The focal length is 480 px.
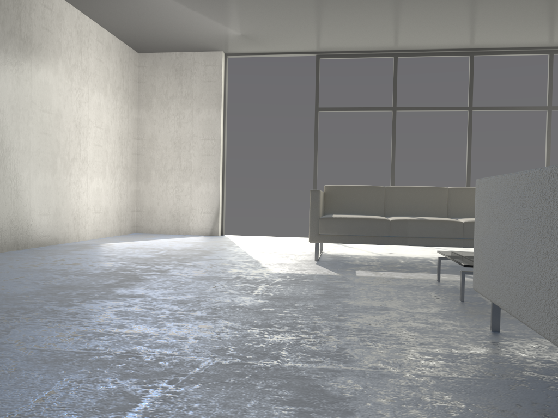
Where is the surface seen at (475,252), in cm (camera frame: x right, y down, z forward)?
(76, 17, 188)

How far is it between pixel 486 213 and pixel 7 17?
422 cm

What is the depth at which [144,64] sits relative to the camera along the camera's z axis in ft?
21.9

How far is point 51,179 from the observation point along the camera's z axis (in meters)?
4.79

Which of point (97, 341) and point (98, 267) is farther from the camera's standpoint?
point (98, 267)

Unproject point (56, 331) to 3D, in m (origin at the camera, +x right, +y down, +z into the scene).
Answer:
(-0.81, 0.44, 1.75)

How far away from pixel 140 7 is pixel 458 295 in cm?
432

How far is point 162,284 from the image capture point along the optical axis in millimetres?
2759

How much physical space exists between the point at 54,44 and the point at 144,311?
149 inches

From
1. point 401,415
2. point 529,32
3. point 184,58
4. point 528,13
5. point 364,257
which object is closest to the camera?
point 401,415

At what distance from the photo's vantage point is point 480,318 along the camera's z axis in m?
2.09

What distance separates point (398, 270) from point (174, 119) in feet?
13.7

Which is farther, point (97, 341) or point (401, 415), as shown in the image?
point (97, 341)

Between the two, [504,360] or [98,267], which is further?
[98,267]

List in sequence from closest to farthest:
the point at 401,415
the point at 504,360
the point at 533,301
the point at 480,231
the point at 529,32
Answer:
1. the point at 401,415
2. the point at 533,301
3. the point at 504,360
4. the point at 480,231
5. the point at 529,32

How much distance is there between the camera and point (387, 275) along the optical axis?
3.28 metres

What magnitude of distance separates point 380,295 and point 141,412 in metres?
1.70

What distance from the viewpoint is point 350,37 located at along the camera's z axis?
19.3ft

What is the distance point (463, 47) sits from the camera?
6.13 metres

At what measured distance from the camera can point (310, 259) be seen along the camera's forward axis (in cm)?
408

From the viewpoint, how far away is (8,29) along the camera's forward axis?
13.6 feet

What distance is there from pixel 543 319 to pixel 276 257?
3.08 metres

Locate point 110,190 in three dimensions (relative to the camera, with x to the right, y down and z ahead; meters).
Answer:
(-2.09, -0.23, 5.99)
